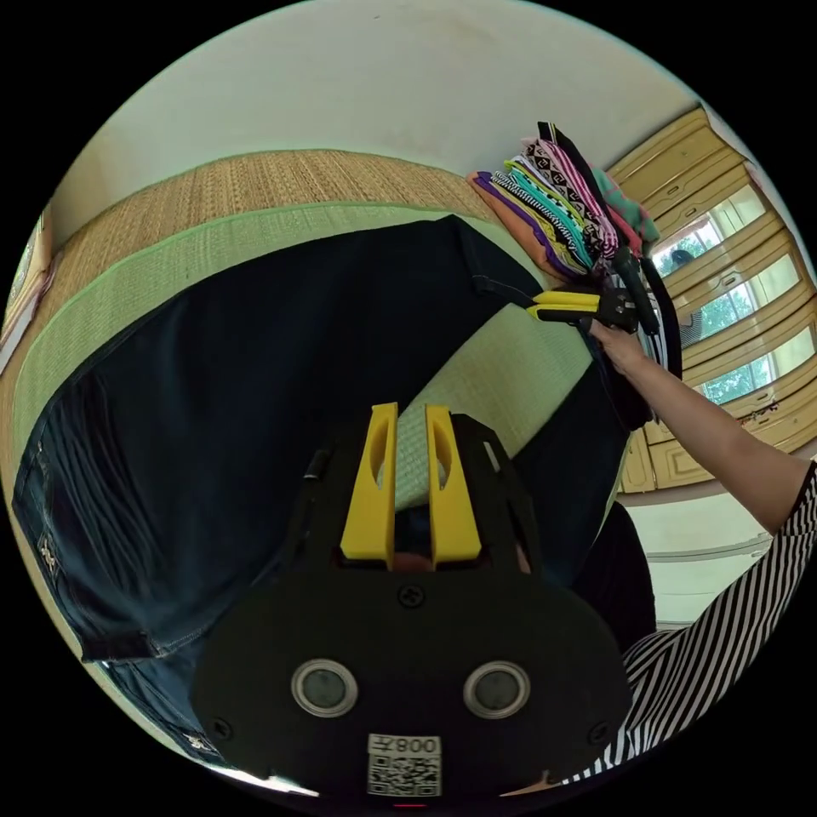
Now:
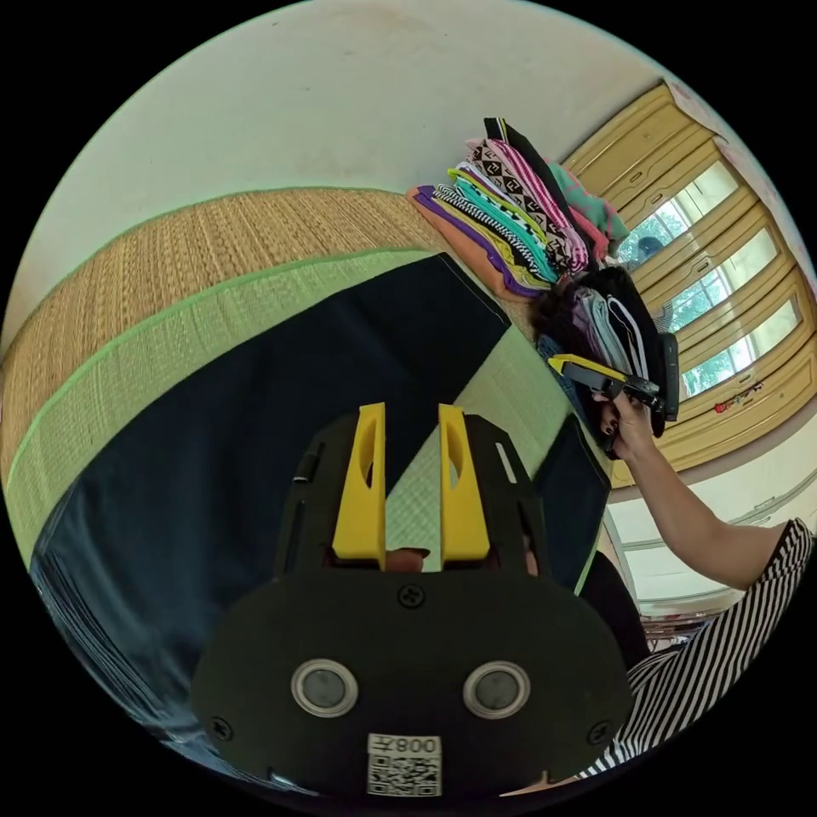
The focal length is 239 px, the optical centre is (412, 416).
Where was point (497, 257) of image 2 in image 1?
[541, 234]
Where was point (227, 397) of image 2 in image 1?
[339, 264]
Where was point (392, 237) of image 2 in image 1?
[456, 204]
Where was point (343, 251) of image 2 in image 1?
[418, 204]
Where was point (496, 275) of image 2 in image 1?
[540, 248]
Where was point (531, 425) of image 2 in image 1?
[560, 365]
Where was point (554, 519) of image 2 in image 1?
[577, 444]
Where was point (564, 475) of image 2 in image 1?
[587, 414]
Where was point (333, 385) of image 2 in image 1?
[417, 279]
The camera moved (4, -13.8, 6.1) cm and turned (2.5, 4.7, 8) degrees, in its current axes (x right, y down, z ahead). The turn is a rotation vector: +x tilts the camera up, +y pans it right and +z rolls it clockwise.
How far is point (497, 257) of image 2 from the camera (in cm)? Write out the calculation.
Match in image 1: (541, 234)
Lens distortion: too large to triangulate
Depth by eye ≈ 44.0 cm
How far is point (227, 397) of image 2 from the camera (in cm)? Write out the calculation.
Match in image 1: (339, 264)
Lens distortion: too large to triangulate
Depth by eye ≈ 18.2 cm
